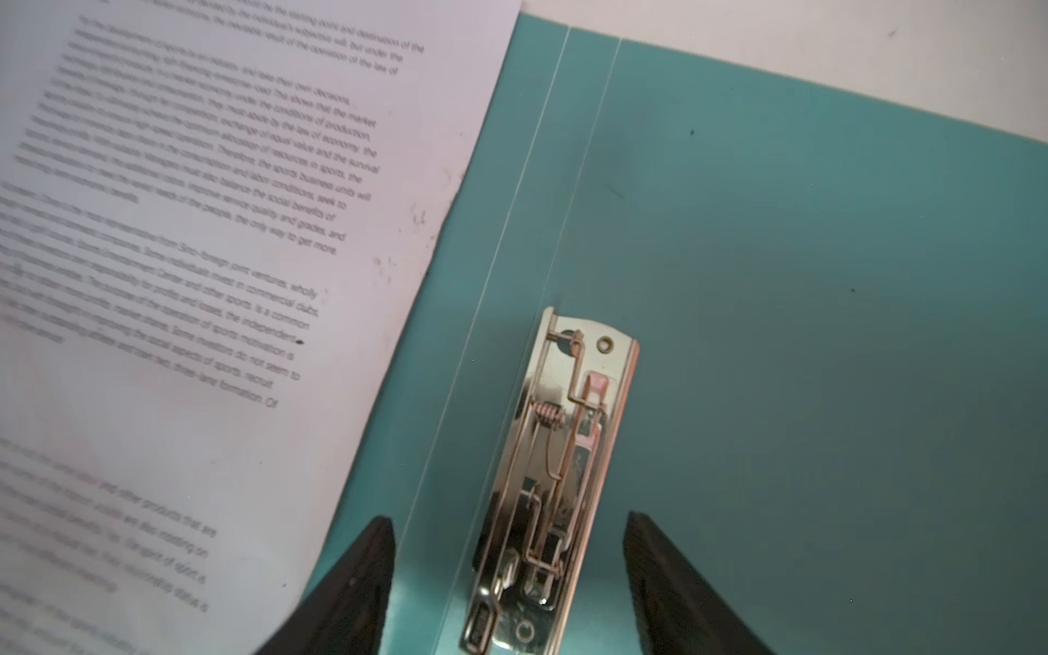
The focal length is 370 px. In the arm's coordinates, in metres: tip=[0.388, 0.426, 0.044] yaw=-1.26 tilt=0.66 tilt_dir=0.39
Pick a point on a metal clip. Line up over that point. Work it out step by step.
Metal clip: pixel (572, 453)
Spot straight below the gripper: (504, 512)
Error right in the picture ≈ 0.022 m
Error up in the picture ≈ 0.017 m
Picture right, in the arm's axes = (cos(yaw), sin(yaw)) = (cos(-1.26), sin(-1.26)) = (0.306, -0.952)
Picture up, in the arm's axes = (-sin(yaw), cos(yaw)) = (0.952, 0.306)
Move = error right × picture right + error up × picture up = 0.022 × (0.306, -0.952) + 0.017 × (0.952, 0.306) = (0.023, -0.016) m
New position = tip + move = (0.388, 0.426) + (0.023, -0.016) = (0.411, 0.410) m
Length of the move = √(0.023² + (-0.016)²) = 0.028 m
Already lined up (within 0.02 m)? 0.028 ≥ 0.02, so no
